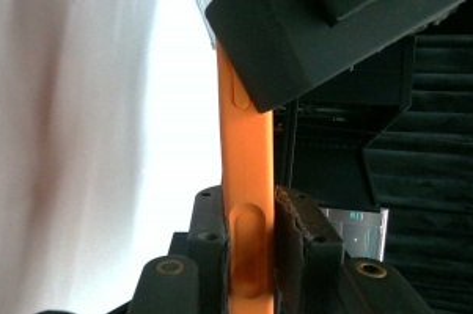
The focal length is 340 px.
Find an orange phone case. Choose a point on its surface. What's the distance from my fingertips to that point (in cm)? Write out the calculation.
Where the fingertips would meet: at (244, 208), depth: about 11.2 cm
Orange phone case: at (245, 126), depth: about 7.8 cm
Forward = object depth - fingertip depth = 7.8 - 11.2 = -3.4 cm
Right of the fingertips: about -0.2 cm
Down from the fingertips: about -2.1 cm
Total distance = sqrt(forward^2 + right^2 + down^2) = sqrt((-3.4)^2 + (-0.2)^2 + (-2.1)^2) = 4.0 cm
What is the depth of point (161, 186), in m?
0.246
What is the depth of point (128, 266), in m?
0.205
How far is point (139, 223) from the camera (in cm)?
21.4
